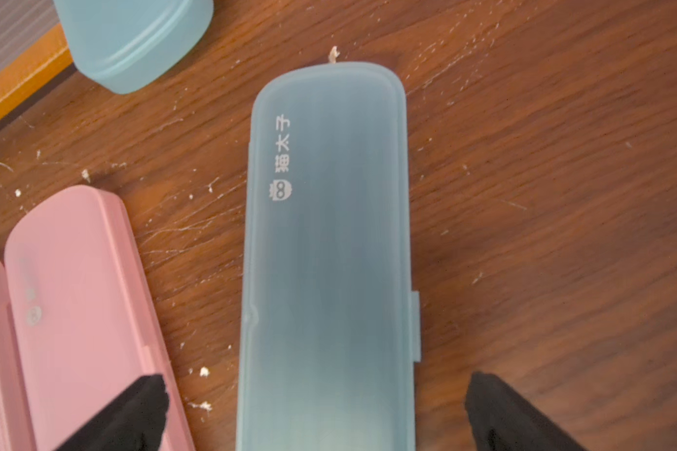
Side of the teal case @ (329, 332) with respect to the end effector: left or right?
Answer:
Right.
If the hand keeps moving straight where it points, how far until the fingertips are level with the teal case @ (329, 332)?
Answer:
3.6cm.
